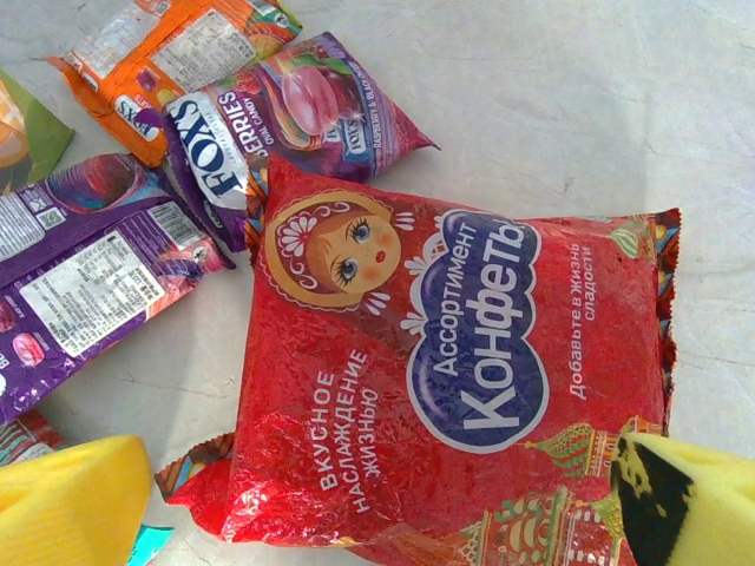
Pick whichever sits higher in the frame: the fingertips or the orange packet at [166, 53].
The orange packet at [166, 53] is higher in the frame.

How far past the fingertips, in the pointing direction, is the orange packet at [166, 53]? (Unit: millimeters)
298 mm forward.

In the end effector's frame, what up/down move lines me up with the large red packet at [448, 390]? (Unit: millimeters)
It's 56 mm down in the gripper's frame.

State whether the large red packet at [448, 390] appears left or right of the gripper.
That's right.

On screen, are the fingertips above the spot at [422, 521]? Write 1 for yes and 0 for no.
1.

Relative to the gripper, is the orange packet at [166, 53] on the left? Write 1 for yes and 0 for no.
1

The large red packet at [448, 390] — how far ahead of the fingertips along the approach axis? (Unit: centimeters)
It's 9.0 cm.

